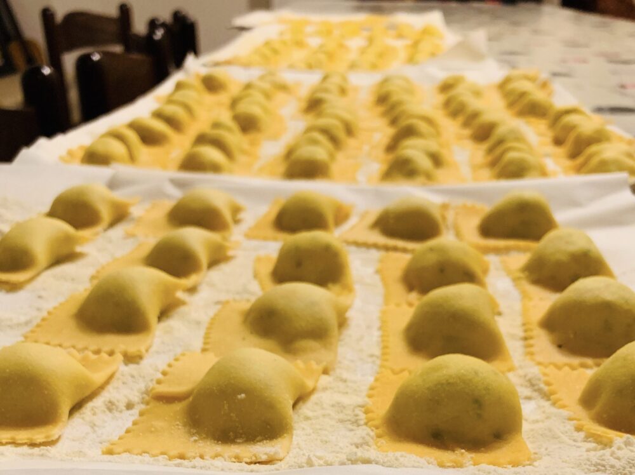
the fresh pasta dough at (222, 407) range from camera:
11.3 in
